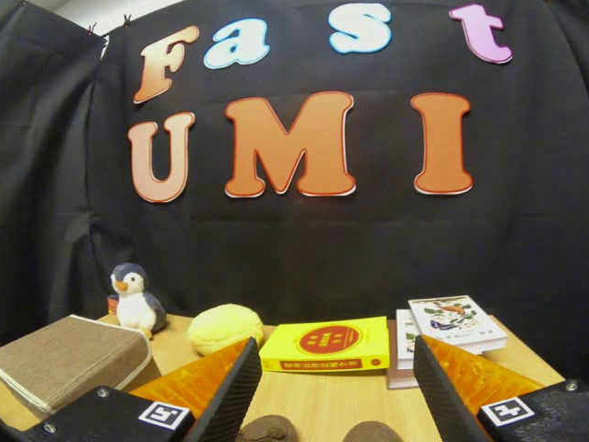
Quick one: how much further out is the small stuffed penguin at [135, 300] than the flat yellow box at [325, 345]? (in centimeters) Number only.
14.0
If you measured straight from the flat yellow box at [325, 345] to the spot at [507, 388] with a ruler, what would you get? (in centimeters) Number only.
49.0
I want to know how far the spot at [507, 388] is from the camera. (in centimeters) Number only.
7.3
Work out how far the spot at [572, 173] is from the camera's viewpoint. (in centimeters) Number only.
57.9
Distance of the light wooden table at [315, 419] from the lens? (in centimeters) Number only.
36.7
